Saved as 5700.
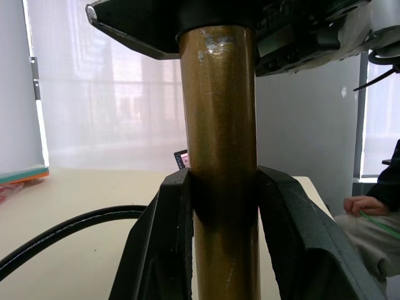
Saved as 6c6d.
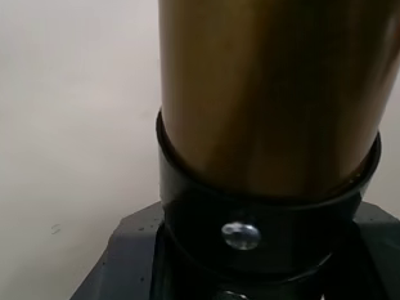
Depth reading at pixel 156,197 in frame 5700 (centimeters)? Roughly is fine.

Pixel 156,197 in frame 5700 appears at a camera distance of 8 centimetres.

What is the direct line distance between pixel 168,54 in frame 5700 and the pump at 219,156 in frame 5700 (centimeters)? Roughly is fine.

The estimated distance from the pump at 219,156 in frame 5700 to pixel 168,54 in frame 5700 is 5 centimetres.

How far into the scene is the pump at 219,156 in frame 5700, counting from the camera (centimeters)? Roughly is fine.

The pump at 219,156 in frame 5700 has a depth from the camera of 8 centimetres.

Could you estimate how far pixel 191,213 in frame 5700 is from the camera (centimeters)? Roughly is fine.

The picture puts pixel 191,213 in frame 5700 at a depth of 9 centimetres.

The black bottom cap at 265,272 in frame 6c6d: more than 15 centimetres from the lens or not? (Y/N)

N

